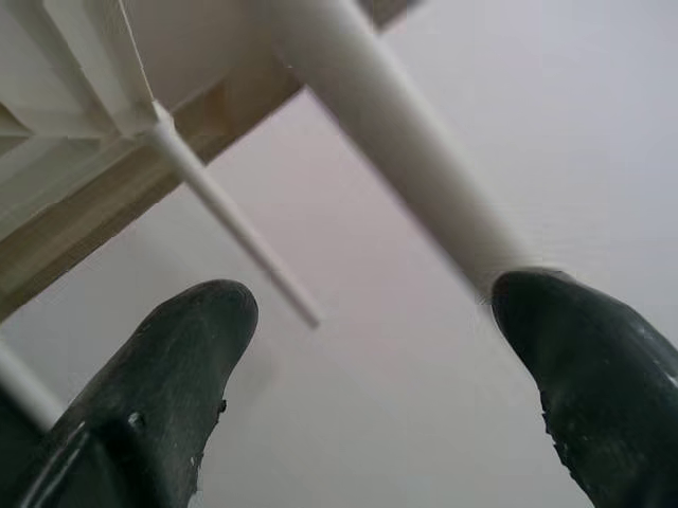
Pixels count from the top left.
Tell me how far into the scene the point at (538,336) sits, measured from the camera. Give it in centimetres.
I'd say 8.4 cm.
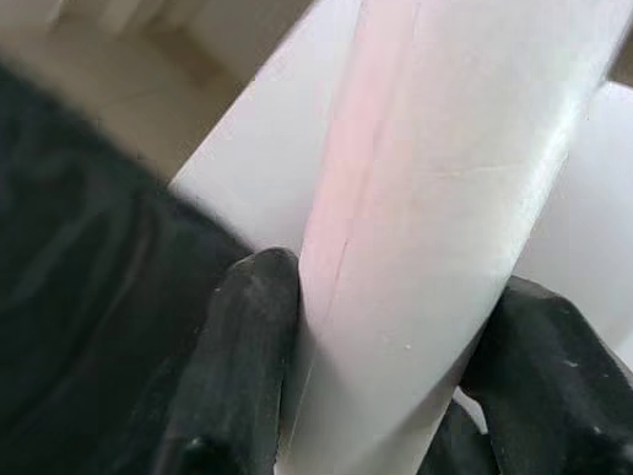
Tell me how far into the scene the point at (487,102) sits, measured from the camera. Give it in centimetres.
I'd say 6.4 cm.
